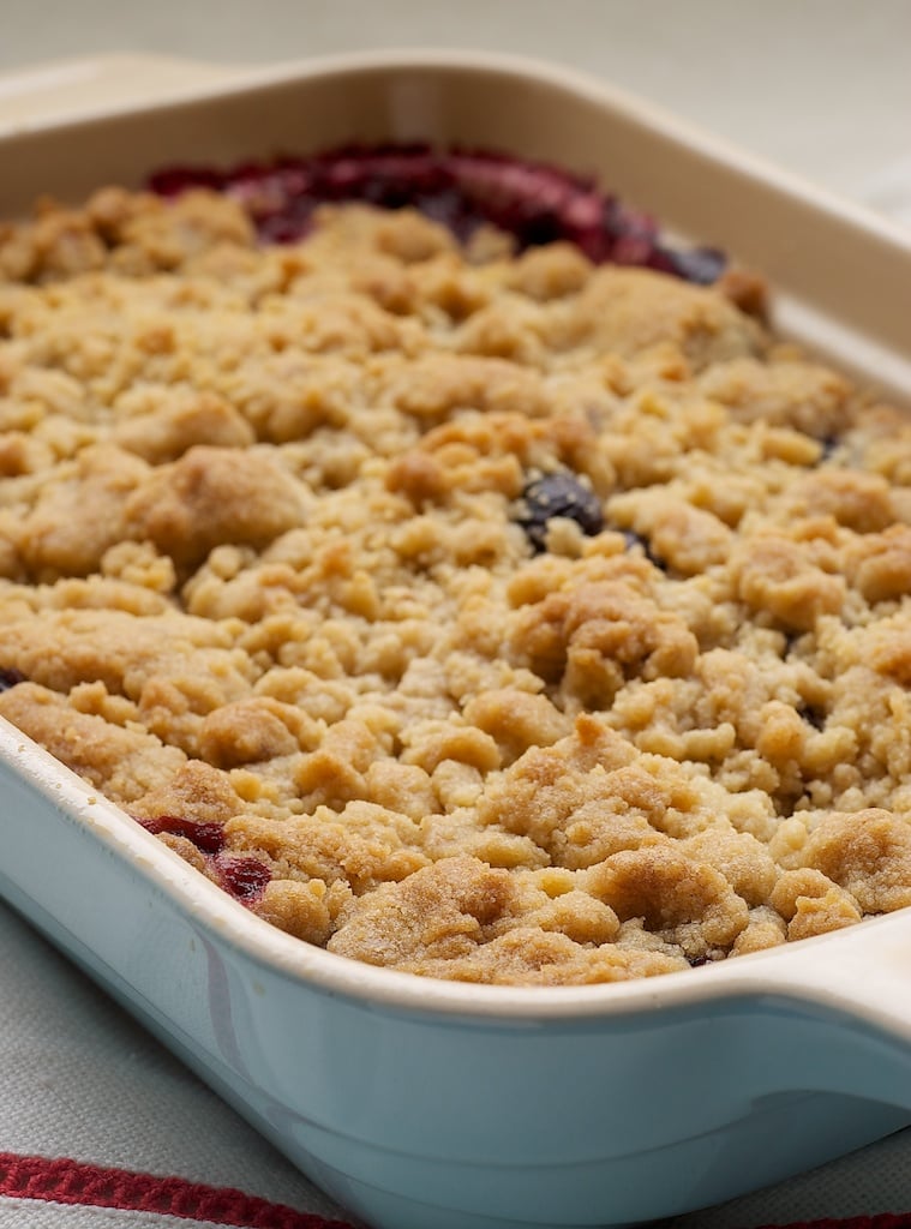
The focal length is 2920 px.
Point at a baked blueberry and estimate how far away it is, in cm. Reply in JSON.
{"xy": [558, 504], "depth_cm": 49.9}
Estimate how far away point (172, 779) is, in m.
0.444
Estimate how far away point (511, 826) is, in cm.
43.9
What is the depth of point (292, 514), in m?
0.498
